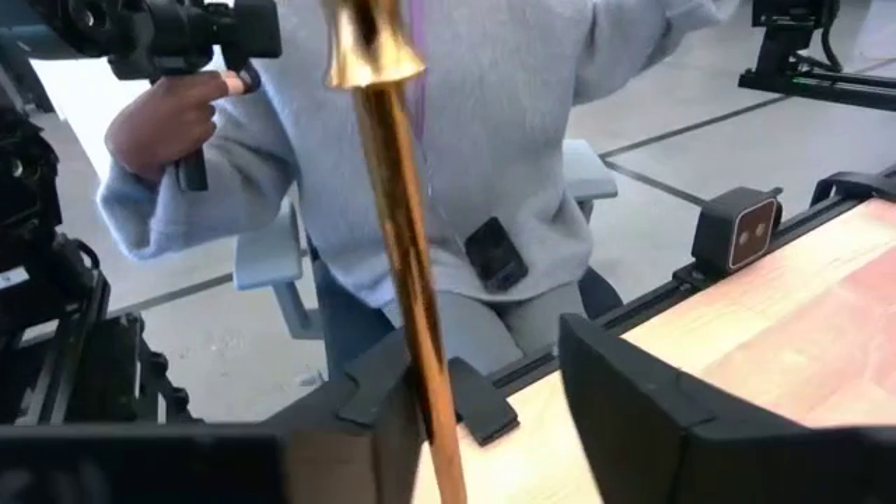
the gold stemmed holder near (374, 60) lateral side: left
